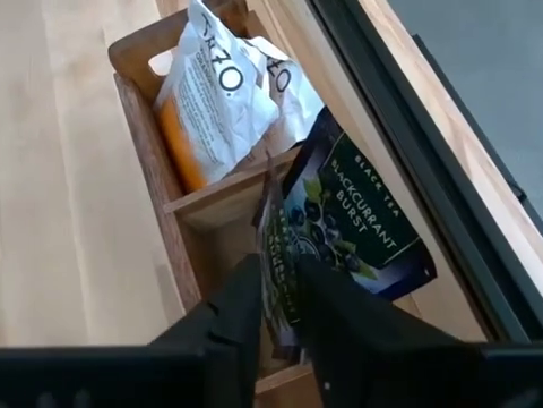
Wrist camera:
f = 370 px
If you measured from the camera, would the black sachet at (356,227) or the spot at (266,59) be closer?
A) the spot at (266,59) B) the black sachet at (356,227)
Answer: B
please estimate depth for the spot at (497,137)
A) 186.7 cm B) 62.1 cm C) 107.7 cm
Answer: C
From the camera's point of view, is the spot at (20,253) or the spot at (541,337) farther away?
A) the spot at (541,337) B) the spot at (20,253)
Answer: B
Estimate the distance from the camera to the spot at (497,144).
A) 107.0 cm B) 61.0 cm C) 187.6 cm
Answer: A
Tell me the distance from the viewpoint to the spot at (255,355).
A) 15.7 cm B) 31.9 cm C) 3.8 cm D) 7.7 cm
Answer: D
